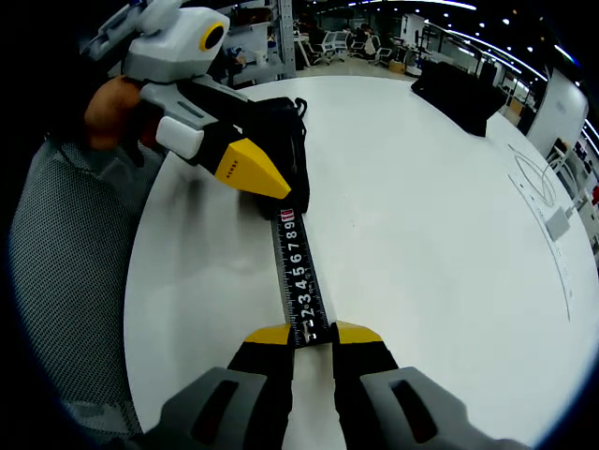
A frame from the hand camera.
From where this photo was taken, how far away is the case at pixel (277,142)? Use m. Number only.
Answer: 0.127
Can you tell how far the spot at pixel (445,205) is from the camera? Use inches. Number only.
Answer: 6.9
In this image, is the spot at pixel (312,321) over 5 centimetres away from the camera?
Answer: yep
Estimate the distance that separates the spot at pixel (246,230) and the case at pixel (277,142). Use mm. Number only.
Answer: 80
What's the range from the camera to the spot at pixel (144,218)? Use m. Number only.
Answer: 0.185
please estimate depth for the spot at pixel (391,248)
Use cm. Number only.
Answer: 15.3
